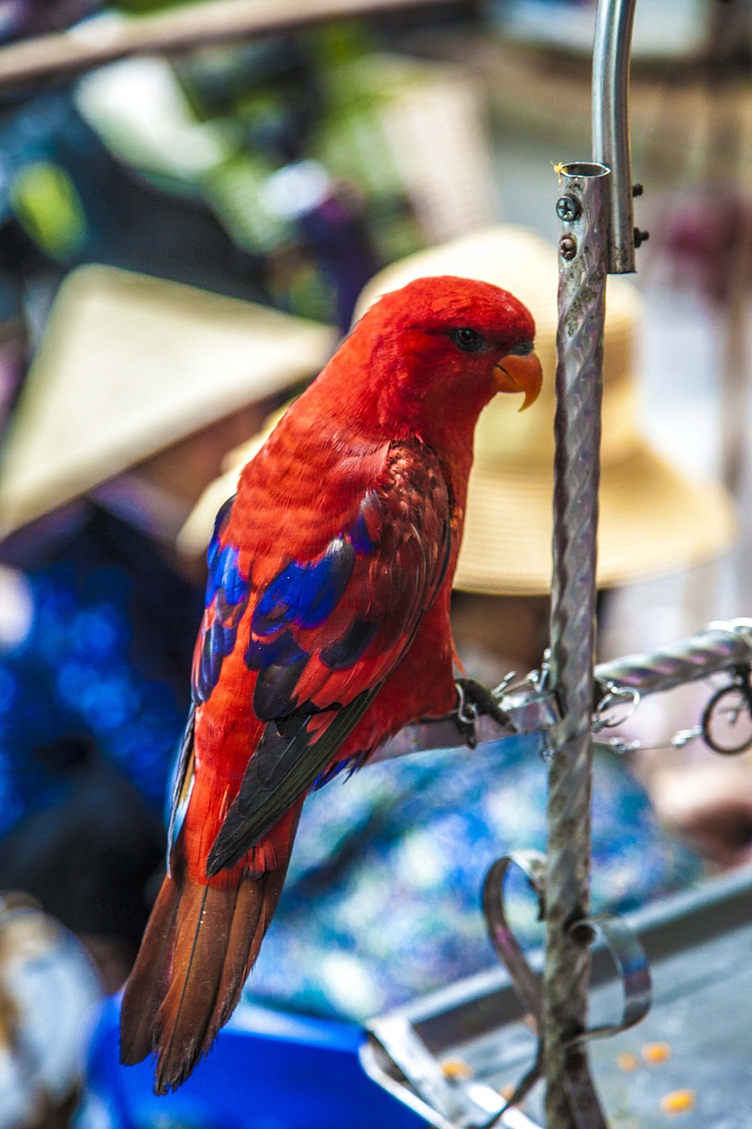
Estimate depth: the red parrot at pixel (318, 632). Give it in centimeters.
62
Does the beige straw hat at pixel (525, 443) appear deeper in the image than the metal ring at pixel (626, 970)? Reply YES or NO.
YES
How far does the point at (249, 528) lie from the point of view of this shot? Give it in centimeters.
63
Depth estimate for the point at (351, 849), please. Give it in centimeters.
120
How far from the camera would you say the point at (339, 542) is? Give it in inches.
24
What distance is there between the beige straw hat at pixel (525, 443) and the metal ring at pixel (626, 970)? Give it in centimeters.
54
